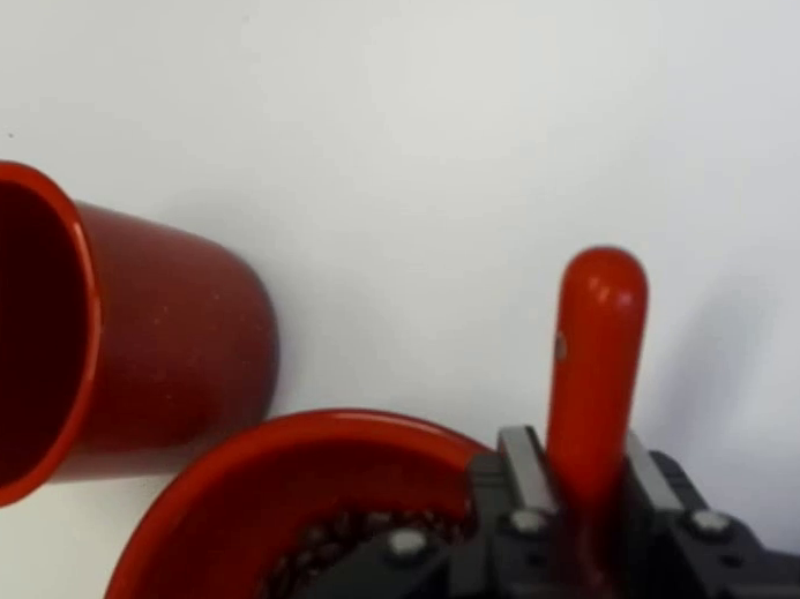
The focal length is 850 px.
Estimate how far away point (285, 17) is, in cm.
27.8
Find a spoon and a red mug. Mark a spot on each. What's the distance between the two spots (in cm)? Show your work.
Spoon: pixel (598, 354), depth ≈ 13.9 cm
Red mug: pixel (159, 337), depth ≈ 22.8 cm
Offset across the image ≈ 9.8 cm
Depth offset = 22.8 - 13.9 = 8.9 cm
Straight-line distance = sqrt(offset across the image^2 + depth offset^2) = sqrt(9.8^2 + 8.9^2) = 13.2 cm
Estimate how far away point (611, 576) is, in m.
0.153
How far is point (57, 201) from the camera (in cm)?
20.9
